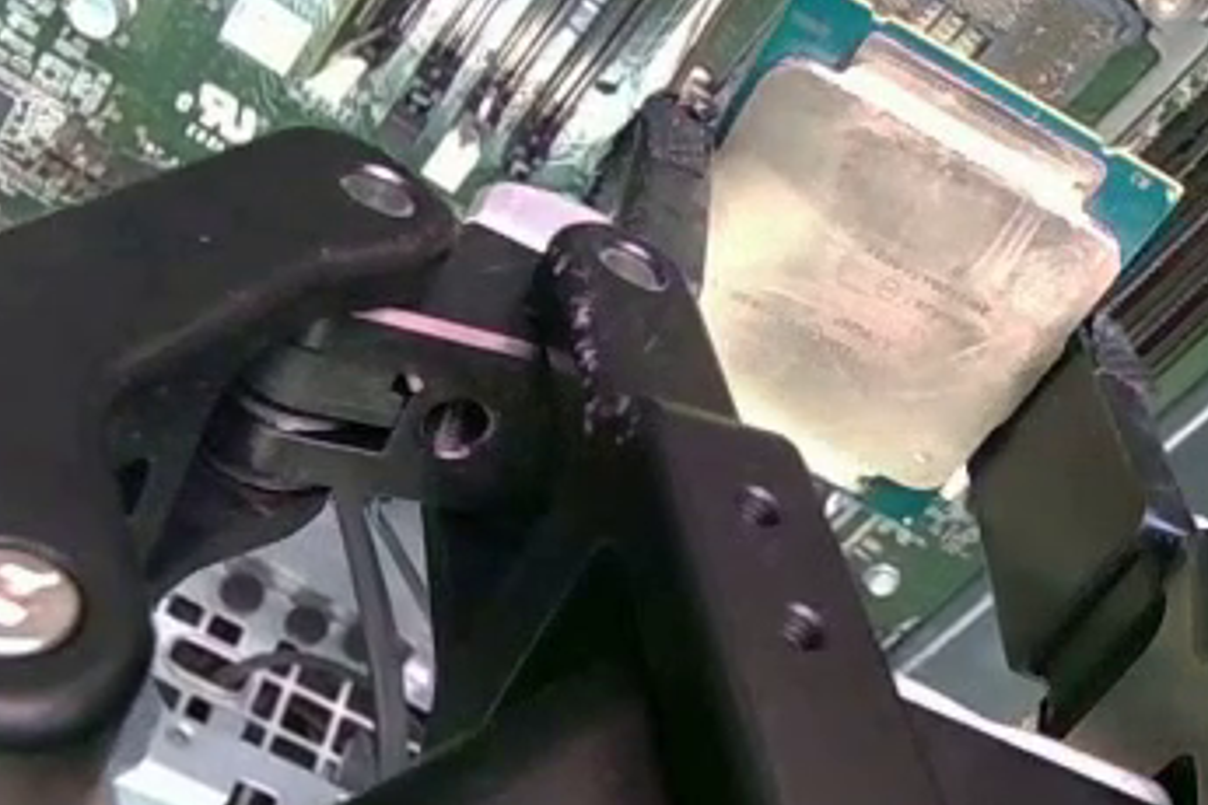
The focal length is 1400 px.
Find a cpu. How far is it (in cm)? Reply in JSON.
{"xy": [894, 225], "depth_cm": 14.1}
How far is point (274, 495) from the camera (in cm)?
9.8
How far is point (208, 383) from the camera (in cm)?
8.6
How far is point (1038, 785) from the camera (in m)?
0.087
